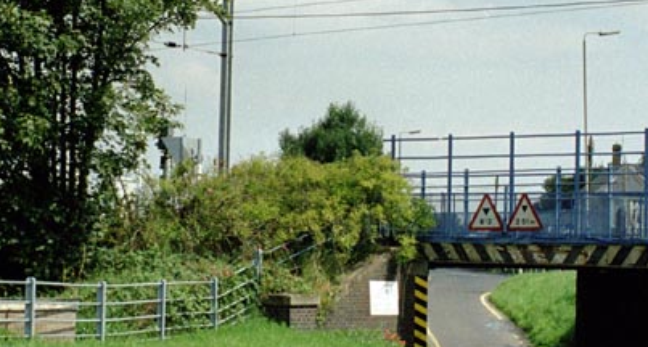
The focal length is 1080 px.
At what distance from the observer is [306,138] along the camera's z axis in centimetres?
6802

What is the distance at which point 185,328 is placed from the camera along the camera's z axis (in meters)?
21.5

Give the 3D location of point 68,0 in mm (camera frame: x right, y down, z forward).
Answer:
(-5355, -3622, 23096)

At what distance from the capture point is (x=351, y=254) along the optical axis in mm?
25299

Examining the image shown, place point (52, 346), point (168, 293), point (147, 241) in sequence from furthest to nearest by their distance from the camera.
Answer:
point (147, 241) > point (168, 293) > point (52, 346)

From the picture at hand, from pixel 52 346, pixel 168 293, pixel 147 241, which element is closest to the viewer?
pixel 52 346

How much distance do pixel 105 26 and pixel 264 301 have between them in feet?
22.4

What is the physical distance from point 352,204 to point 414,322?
3.24 m

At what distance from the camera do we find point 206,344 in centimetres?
1972

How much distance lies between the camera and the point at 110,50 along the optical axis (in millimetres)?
23396

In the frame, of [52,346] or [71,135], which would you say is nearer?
[52,346]

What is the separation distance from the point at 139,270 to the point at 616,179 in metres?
11.8

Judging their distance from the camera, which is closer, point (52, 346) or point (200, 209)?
point (52, 346)

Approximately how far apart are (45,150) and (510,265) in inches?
420

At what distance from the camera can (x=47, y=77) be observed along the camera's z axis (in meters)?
22.7

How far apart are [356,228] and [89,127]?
20.9ft

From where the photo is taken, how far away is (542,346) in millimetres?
38107

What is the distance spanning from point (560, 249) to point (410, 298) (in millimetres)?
3911

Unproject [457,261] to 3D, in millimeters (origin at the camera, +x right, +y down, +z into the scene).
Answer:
(3200, 2102, 25684)

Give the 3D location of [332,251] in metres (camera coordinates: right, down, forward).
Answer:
(0.19, 1.83, 25.26)

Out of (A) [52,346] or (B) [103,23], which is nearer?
(A) [52,346]

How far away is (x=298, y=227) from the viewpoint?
2542cm

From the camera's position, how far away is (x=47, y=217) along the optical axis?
78.3 ft
